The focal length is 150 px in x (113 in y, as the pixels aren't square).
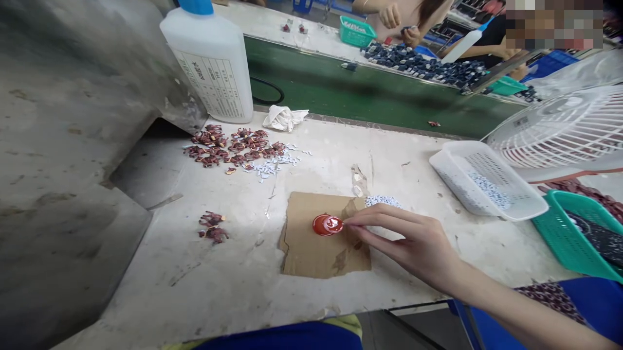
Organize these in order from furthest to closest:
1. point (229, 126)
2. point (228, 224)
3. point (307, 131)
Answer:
point (307, 131), point (229, 126), point (228, 224)

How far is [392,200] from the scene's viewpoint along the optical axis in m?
0.271

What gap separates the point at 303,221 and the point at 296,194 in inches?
2.13

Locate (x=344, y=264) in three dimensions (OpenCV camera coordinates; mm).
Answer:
(49, 156, 203)

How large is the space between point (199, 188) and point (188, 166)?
5.0 centimetres

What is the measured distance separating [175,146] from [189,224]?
0.521 ft

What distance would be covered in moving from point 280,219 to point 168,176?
176 mm

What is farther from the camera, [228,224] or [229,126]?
[229,126]

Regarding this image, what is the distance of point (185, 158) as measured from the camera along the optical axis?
227 millimetres

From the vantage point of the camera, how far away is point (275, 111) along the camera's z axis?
0.267m

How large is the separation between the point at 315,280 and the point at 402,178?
10.97 inches

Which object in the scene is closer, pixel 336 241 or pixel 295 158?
pixel 336 241

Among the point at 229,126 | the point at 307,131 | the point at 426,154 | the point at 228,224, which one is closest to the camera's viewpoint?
the point at 228,224

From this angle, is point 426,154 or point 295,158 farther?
point 426,154

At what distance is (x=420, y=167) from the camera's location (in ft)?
1.113

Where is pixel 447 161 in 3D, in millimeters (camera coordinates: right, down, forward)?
(289, -41, 312)

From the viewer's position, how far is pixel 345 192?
0.264 metres

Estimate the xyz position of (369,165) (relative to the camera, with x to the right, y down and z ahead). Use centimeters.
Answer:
(12.6, -2.9, 30.8)

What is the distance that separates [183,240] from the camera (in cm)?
18.1

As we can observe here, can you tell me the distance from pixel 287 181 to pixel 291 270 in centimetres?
15.6

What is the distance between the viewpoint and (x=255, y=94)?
33.0cm

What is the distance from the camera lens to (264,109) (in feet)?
1.000

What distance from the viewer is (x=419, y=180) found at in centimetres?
31.9
